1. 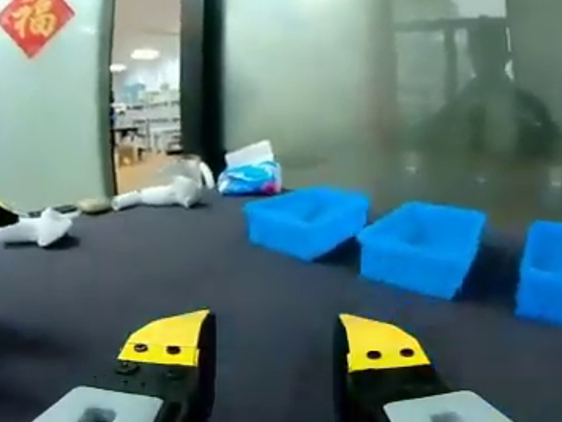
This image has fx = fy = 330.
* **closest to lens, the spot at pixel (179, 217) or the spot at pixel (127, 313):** spot at pixel (127, 313)
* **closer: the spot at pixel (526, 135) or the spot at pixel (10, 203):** spot at pixel (526, 135)
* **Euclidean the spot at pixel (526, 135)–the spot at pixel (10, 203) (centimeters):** 193.0
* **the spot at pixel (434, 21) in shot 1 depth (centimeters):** 46.5
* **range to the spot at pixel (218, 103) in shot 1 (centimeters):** 89.7
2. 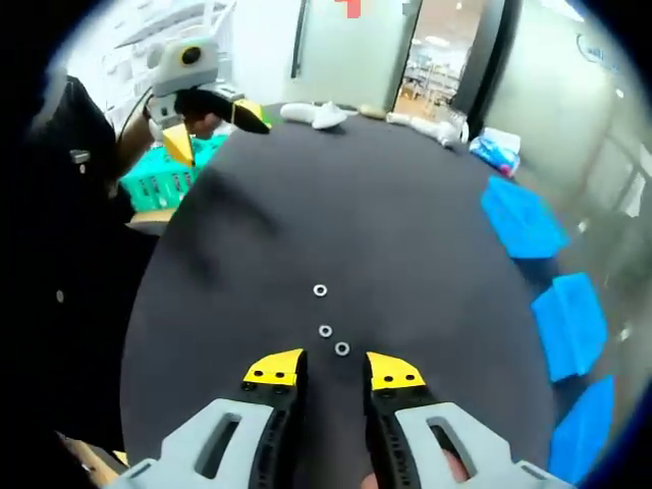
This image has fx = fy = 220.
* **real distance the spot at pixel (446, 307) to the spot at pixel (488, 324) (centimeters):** 5.3
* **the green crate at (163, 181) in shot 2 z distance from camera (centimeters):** 98.9
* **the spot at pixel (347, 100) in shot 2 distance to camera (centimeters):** 130.6
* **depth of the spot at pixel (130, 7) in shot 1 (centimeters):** 130.6
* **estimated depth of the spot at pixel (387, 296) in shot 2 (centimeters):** 16.7
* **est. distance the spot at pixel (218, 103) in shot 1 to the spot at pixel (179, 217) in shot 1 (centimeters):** 44.4
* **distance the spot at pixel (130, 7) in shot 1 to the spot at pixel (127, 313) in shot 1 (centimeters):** 160.8
